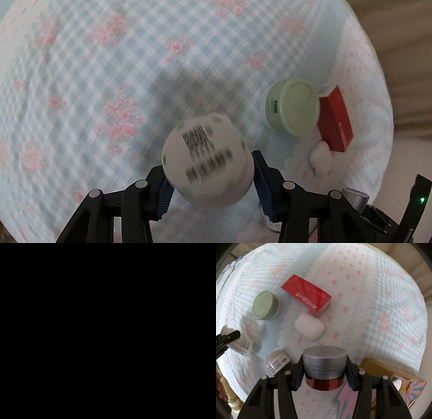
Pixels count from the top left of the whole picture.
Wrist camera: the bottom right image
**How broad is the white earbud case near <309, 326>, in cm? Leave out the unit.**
6.1

